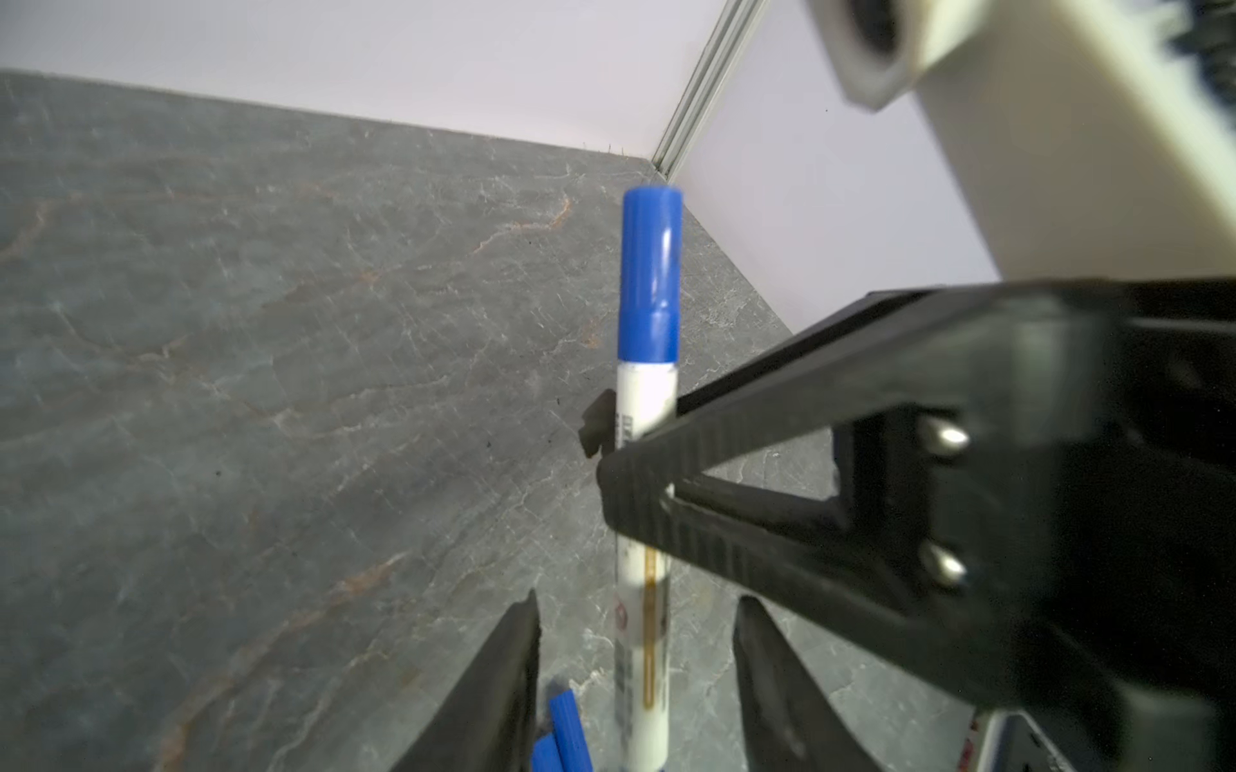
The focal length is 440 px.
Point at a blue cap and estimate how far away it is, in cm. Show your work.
Pixel: (649, 204)
Edge pixels: (620, 273), (679, 275)
Span in the image = √((679 − 620)² + (275 − 273)²) = 59 px
True span ≈ 1.2 cm
Distance = focal length × true span / span in the image = 440 × 1.2 / 59 = 8.9 cm
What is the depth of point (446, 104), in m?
0.476
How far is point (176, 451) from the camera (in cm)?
21.6
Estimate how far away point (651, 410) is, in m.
0.094
